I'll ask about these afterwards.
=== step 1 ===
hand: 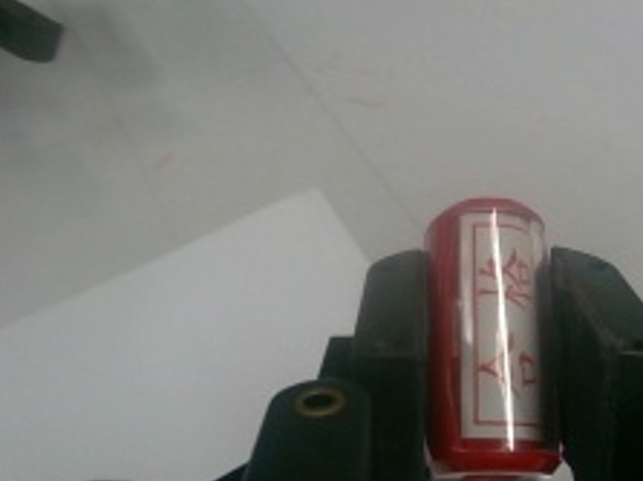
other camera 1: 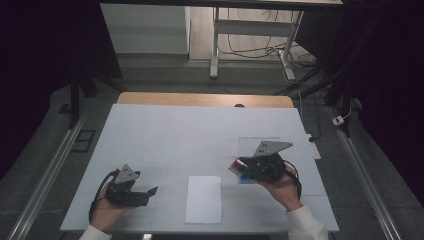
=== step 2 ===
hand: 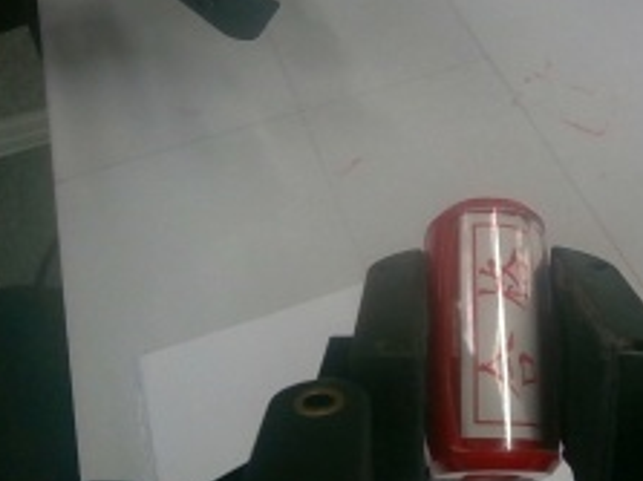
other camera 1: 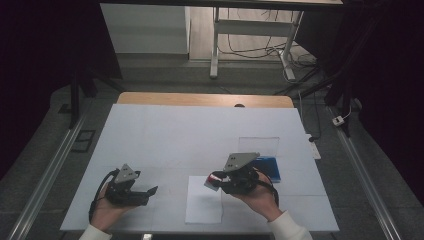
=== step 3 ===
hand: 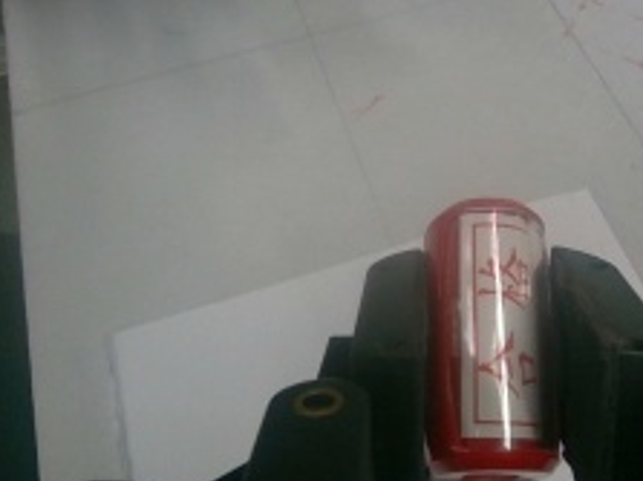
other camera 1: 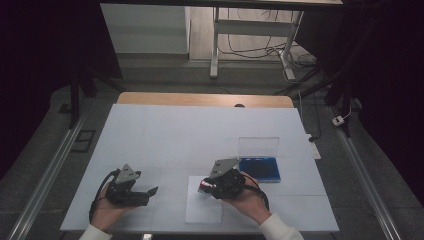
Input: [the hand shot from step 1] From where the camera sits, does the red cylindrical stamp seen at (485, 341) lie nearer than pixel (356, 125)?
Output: yes
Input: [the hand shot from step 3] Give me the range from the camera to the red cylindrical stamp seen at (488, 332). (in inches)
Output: From where the picture was taken, the red cylindrical stamp seen at (488, 332) is about 3.5 in away.
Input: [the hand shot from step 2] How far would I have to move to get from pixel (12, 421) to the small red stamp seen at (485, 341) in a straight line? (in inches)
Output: The direct distance between pixel (12, 421) and the small red stamp seen at (485, 341) works out to 10.3 in.
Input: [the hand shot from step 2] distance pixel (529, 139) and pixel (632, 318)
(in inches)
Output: Going straight from pixel (529, 139) to pixel (632, 318) covers 7.7 in.
